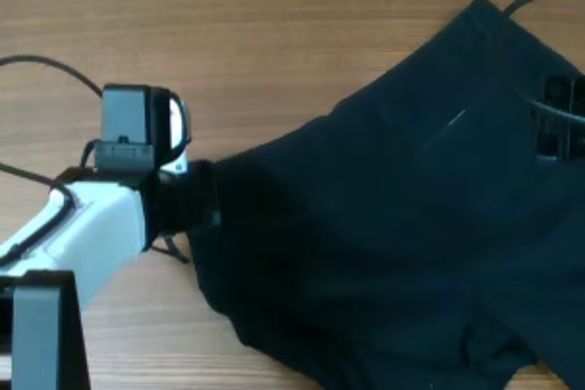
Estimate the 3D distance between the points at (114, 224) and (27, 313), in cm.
16.2
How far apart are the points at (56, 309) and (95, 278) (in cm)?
11.8
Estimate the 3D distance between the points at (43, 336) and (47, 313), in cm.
1.3
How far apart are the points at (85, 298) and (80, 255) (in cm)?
3.0
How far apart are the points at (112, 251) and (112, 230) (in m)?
0.01
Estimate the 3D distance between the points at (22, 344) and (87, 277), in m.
0.11
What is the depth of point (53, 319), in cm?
48.4
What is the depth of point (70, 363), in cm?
49.9
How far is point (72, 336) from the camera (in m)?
0.50
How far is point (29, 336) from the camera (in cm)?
48.4
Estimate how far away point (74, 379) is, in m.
0.51
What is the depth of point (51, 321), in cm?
48.4
